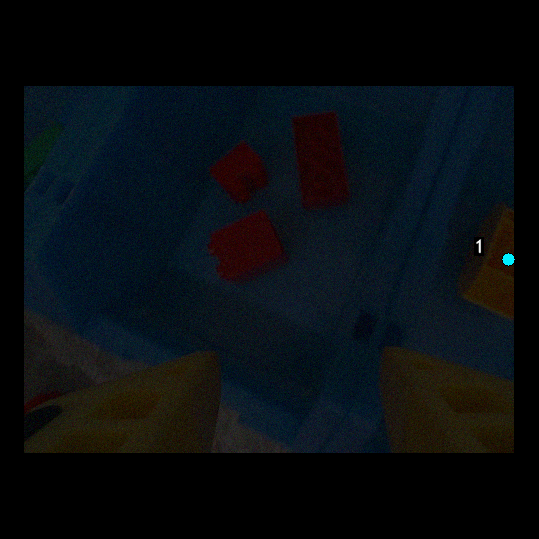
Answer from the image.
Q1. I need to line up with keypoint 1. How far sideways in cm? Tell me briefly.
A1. Roughly 11.6 cm right.

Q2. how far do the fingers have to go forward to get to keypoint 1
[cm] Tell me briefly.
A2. Approx. 10.4 cm.

